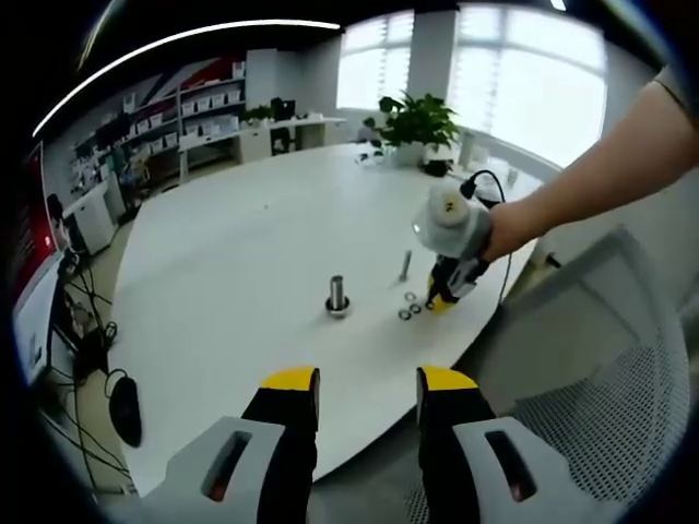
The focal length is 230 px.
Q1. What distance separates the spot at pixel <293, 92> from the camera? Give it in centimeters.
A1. 413.8 centimeters

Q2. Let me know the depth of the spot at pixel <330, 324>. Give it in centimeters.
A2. 32.6 centimeters

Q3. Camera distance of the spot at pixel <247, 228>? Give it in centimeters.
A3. 51.2 centimeters

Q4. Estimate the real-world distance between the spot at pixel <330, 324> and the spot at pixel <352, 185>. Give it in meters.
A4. 0.551 meters

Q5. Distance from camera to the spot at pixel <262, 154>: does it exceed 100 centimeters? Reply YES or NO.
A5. YES

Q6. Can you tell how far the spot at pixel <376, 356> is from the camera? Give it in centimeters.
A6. 29.2 centimeters

